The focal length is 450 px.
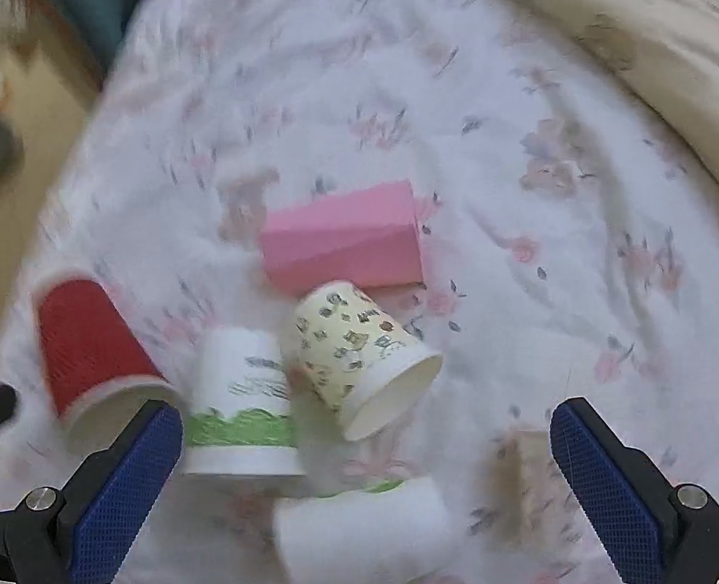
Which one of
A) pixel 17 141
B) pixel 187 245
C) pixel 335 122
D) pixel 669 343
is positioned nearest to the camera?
pixel 669 343

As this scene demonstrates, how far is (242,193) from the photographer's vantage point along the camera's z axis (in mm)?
343

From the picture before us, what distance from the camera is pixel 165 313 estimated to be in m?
0.31

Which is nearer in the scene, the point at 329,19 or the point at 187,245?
the point at 187,245

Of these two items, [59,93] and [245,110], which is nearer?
[245,110]

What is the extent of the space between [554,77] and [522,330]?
0.23 metres

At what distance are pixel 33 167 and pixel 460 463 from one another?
4.894 feet

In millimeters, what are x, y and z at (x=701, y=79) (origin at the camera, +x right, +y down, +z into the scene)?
(269, -164, 247)

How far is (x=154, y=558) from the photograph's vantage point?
0.24 meters

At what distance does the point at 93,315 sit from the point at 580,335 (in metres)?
0.32

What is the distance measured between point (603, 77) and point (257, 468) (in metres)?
0.41

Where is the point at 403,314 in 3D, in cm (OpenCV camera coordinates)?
(2.9, 1.5, 29.1)

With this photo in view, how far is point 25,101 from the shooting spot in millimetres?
1298

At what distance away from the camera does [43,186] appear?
1072mm

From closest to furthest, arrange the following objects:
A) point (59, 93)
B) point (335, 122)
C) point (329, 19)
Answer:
1. point (335, 122)
2. point (329, 19)
3. point (59, 93)

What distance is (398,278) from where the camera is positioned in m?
0.27

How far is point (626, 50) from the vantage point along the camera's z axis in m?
0.29

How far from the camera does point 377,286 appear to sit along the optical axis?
0.900ft

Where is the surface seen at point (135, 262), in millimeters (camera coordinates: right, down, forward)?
(-180, -23, 331)

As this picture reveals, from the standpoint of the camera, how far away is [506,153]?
32.6 cm

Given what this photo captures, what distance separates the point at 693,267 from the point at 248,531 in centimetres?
35.0

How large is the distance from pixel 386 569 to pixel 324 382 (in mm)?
102

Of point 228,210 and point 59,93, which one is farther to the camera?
point 59,93
